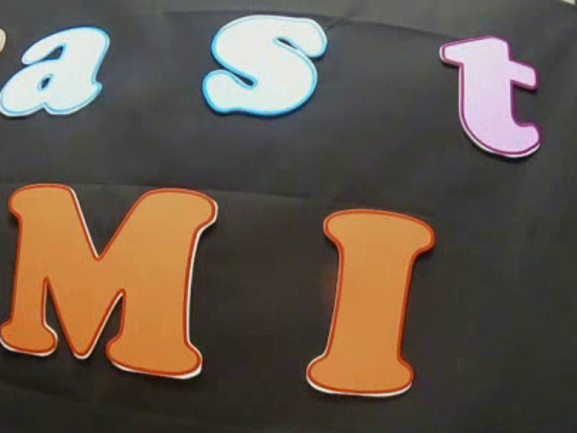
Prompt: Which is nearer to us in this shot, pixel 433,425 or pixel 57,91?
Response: Pixel 433,425.

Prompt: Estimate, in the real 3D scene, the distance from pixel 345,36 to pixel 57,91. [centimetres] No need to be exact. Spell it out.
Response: Forty-eight centimetres.

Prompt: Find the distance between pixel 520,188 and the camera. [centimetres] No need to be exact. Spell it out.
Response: Sixty-five centimetres.

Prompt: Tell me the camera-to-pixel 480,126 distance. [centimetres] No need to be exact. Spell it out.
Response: Sixty-seven centimetres.

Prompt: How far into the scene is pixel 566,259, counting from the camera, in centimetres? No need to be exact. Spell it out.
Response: Sixty-two centimetres.

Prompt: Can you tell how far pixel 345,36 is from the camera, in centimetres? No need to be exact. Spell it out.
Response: Seventy-one centimetres.

